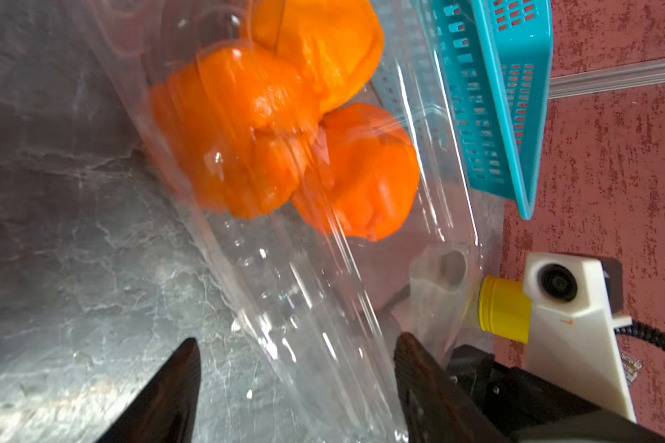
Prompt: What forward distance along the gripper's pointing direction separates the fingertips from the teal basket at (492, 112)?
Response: 14.1 cm

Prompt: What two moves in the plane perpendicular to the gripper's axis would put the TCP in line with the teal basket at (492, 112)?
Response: 13.3 cm right, 3.3 cm up

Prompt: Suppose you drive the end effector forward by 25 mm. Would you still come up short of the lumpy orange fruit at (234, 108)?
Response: Yes

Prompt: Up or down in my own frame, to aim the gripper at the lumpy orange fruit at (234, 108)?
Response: Up

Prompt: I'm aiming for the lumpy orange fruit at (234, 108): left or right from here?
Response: Left

